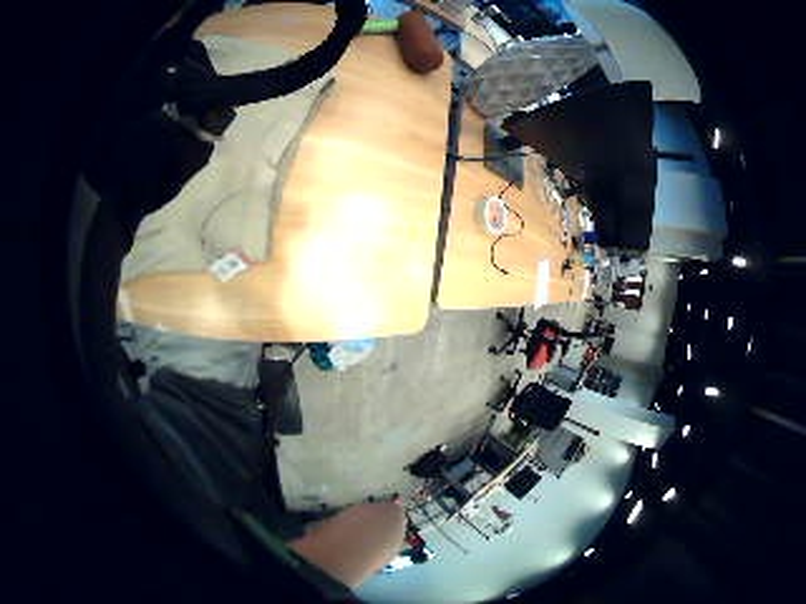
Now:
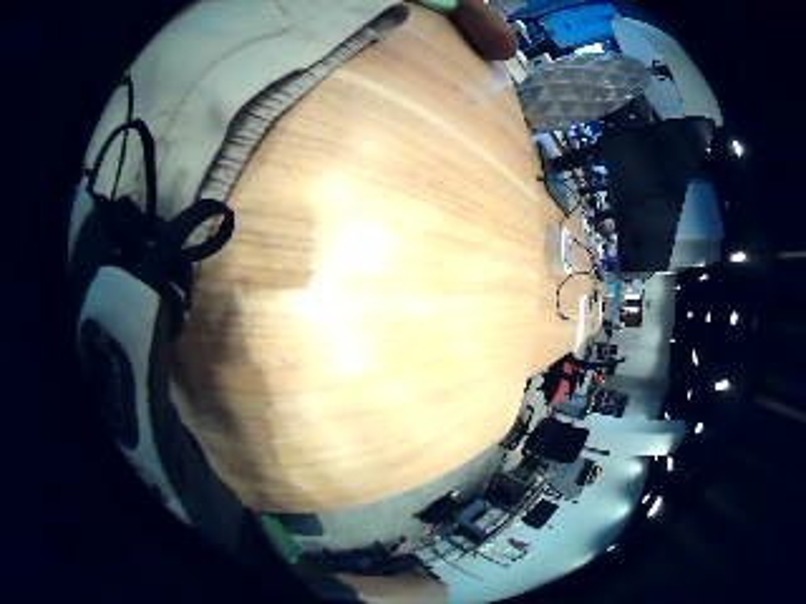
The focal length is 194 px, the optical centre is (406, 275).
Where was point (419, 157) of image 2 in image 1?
[338, 182]
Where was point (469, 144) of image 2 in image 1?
[371, 165]
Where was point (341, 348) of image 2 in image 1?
[308, 252]
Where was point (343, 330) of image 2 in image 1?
[309, 246]
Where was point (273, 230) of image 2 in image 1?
[288, 217]
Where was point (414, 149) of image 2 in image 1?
[336, 179]
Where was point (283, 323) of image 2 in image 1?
[291, 244]
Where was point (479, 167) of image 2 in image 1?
[376, 176]
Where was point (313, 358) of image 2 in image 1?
[300, 255]
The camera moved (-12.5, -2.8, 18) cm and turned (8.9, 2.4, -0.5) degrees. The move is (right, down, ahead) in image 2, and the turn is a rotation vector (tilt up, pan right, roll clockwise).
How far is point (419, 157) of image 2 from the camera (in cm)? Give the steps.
Match in image 1: (338, 182)
Lens distortion: too large to triangulate
Estimated depth ≈ 11.2 cm
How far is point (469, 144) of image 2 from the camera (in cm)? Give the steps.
Match in image 1: (371, 165)
Lens distortion: too large to triangulate
Estimated depth ≈ 14.1 cm
